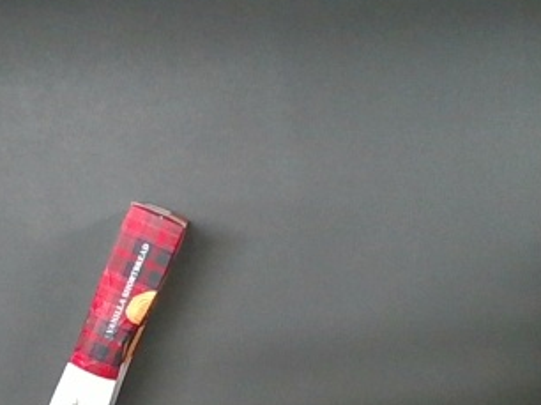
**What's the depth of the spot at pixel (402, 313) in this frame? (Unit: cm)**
Roughly 57.6 centimeters.

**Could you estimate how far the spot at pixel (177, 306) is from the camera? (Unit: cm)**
Roughly 55.7 centimeters.

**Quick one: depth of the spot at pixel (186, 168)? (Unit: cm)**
Roughly 55.7 centimeters.

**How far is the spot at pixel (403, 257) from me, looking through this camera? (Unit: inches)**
Roughly 22.7 inches.

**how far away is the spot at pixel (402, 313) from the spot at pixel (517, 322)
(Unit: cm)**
Roughly 9.5 centimeters.

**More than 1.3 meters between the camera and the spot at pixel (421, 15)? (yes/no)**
No.

